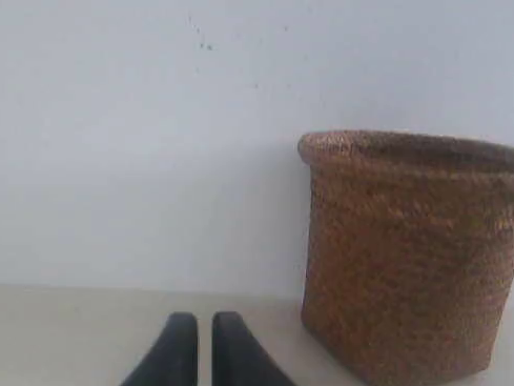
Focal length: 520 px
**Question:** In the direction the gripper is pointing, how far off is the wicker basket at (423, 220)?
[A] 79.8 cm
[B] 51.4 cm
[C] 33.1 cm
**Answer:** C

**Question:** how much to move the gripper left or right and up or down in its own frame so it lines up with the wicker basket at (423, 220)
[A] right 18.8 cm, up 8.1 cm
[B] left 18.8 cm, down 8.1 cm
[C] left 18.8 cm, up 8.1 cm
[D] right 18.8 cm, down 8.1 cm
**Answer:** D

